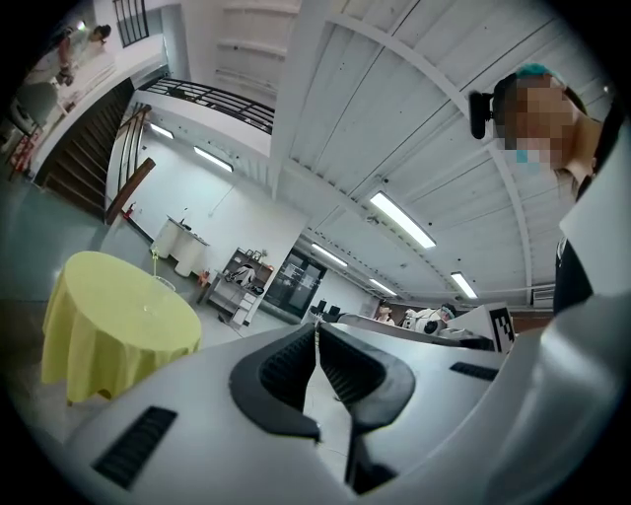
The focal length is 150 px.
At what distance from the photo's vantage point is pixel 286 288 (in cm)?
419.9

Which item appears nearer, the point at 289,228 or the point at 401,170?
the point at 401,170

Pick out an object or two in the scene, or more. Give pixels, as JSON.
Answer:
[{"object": "clear cup", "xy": [163, 285]}]

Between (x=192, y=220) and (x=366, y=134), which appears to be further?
(x=192, y=220)

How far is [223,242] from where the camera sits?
274.6 cm

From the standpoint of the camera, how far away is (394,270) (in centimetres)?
370.8

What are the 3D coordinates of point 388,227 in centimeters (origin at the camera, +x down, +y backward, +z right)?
(-41.5, -246.4, 135.6)

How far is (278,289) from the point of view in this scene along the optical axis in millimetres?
4137

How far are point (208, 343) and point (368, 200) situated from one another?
293.9cm

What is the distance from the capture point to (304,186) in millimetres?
2653

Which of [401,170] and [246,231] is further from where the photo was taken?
[246,231]

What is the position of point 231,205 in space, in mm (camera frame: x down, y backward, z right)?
(-977, -2916, -1775)

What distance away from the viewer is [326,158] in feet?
6.19

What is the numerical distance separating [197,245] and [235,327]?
1.59m

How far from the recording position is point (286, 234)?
321.7 centimetres

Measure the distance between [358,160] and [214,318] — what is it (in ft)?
10.37

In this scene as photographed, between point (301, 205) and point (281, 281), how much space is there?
223.1 cm

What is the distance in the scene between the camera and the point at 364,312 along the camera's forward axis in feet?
14.82
